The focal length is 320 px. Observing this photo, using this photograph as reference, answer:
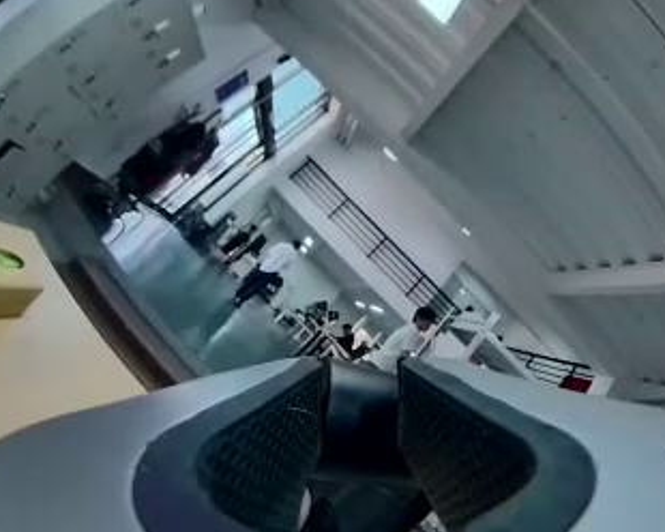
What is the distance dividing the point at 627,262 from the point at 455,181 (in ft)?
4.954

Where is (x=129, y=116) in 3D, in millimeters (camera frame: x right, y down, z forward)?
(-1853, -1263, 2459)

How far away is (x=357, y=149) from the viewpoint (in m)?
4.979

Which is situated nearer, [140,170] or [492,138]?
[492,138]

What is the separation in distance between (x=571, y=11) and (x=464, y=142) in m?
1.294

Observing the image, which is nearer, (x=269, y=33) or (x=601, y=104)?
(x=601, y=104)

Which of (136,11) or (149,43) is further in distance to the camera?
(149,43)

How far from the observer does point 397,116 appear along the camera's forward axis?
7.987 ft

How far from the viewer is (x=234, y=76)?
3.086m

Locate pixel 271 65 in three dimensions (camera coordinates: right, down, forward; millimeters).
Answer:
(-778, -2391, 3402)

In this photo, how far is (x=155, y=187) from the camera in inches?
104.73

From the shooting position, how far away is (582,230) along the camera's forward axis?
198.2 centimetres

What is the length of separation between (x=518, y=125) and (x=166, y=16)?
7.497 feet

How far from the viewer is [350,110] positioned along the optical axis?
259.2 cm

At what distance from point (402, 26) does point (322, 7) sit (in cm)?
83.8

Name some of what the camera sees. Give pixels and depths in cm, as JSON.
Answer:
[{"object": "ceiling", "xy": [631, 43], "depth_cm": 85.1}]

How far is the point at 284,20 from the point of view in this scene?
243.4 centimetres

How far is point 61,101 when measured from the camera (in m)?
1.383
